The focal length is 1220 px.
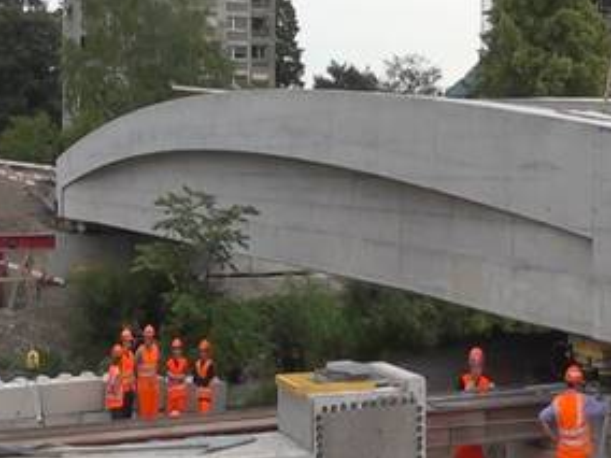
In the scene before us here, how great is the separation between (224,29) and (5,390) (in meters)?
51.6

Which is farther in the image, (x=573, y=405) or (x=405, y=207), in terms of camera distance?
(x=405, y=207)

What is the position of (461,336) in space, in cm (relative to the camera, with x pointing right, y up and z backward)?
(369, -254, -2869)

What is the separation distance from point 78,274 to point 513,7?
14.1m

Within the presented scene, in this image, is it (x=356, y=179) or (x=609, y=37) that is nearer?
(x=356, y=179)

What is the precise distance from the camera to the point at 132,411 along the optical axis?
59.3 feet

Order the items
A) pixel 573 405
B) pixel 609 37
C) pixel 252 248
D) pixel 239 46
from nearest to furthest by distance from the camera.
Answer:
pixel 573 405
pixel 252 248
pixel 609 37
pixel 239 46

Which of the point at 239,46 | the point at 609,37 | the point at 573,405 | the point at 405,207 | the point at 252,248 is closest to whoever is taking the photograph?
the point at 573,405

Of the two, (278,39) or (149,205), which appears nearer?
(149,205)

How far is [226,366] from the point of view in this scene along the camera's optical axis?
24.5 meters

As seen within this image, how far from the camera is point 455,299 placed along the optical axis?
16.1 metres

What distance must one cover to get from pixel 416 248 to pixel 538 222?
3.40 metres

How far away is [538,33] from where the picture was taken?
3339 centimetres

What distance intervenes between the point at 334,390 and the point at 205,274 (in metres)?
14.5

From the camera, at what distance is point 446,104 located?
15069 millimetres

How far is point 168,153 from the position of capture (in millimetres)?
26239

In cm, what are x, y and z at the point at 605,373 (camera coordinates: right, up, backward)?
(334, -161, -1340)

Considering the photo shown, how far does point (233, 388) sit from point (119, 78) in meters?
22.7

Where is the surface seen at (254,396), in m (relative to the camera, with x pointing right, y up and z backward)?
(-0.89, -3.01, -22.24)

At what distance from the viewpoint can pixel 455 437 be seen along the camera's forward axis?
12210mm

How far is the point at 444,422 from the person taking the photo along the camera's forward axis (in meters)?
12.1

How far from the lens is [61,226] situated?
3616 centimetres

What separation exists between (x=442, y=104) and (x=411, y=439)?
5.17 m
